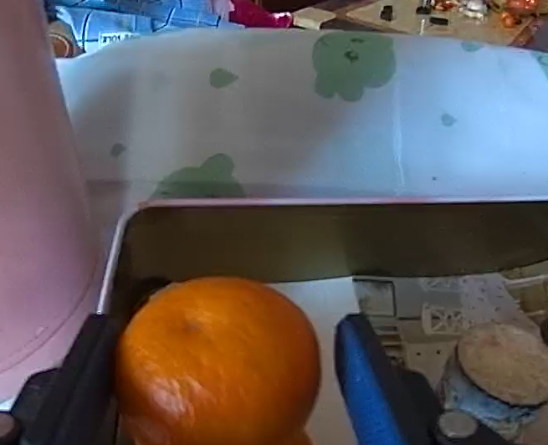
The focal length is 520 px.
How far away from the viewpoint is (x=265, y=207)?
17.6cm

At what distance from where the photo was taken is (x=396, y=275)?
0.210 meters

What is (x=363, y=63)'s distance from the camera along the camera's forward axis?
255 mm

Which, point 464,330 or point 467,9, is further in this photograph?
point 467,9

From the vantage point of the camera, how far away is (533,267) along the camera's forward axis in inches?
8.45

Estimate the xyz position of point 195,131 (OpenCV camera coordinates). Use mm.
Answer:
(-38, -44, 243)

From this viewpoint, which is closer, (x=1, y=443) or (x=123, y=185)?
(x=1, y=443)

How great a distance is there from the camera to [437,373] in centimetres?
17.5

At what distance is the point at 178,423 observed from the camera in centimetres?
9.1

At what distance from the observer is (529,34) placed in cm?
158.1

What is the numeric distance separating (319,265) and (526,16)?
198.5 cm

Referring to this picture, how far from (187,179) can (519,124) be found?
6.94 inches

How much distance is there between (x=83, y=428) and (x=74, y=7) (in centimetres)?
113.5

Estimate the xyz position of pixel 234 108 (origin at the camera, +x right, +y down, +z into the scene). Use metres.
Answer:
(-0.019, -0.055, 0.245)

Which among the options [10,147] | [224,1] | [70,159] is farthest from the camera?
[224,1]

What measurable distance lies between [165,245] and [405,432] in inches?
4.82

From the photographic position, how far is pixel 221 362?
3.73 inches
